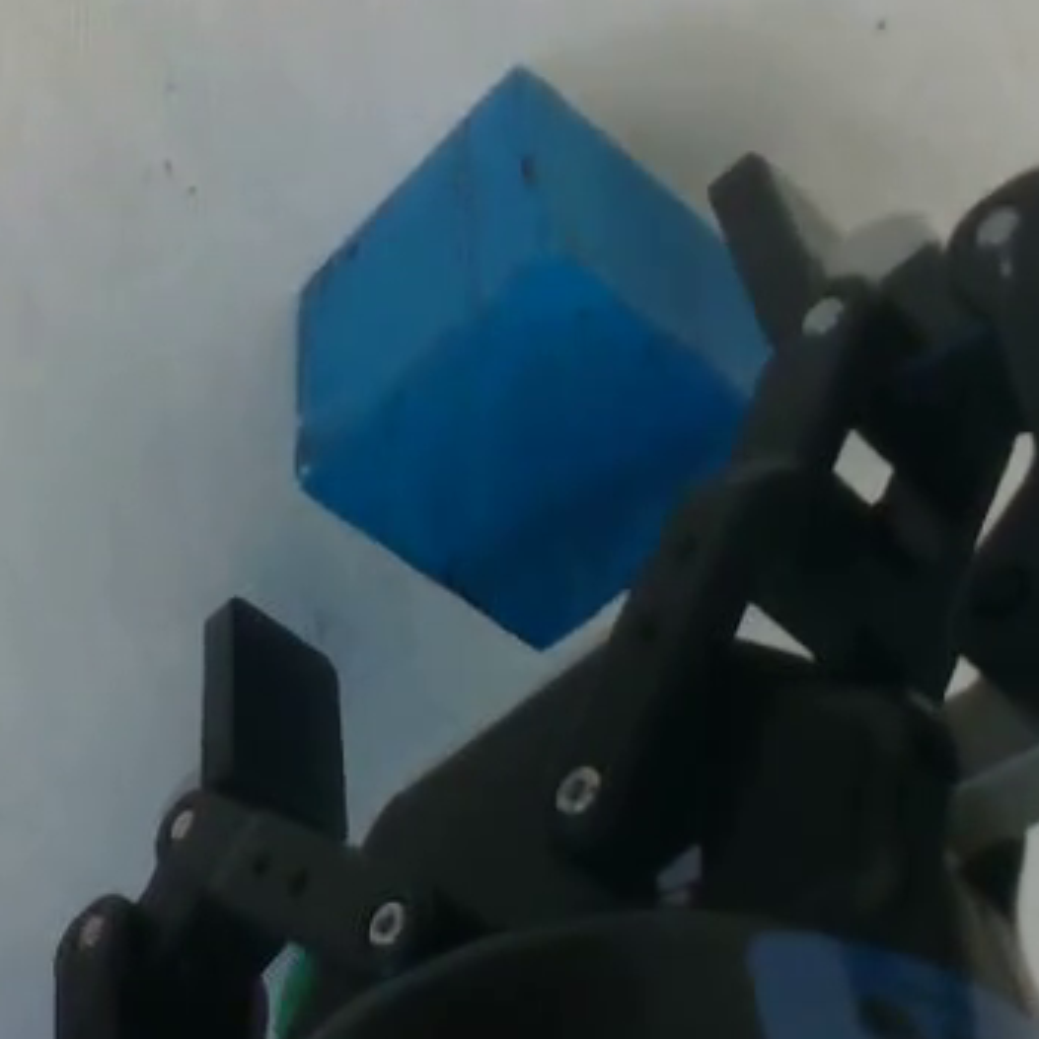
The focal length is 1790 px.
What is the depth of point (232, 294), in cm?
28.0
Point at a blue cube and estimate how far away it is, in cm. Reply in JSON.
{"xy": [519, 398], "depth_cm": 23.0}
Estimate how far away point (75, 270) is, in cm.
27.7
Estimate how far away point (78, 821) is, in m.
0.365
